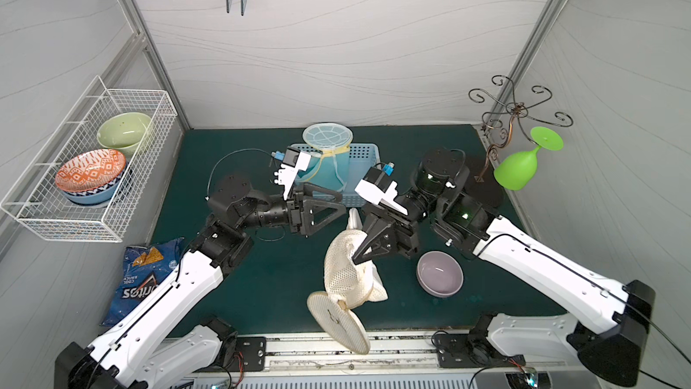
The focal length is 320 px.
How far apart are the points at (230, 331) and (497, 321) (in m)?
0.556
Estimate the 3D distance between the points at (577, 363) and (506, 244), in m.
0.214
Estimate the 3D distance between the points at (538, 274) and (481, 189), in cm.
62.9
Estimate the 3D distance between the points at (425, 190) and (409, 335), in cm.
49.3
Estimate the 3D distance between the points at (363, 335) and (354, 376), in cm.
20.5
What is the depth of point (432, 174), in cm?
47.9
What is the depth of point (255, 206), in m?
0.536
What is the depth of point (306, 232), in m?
0.538
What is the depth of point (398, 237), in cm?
50.3
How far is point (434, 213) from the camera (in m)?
0.536
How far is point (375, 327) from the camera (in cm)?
79.0
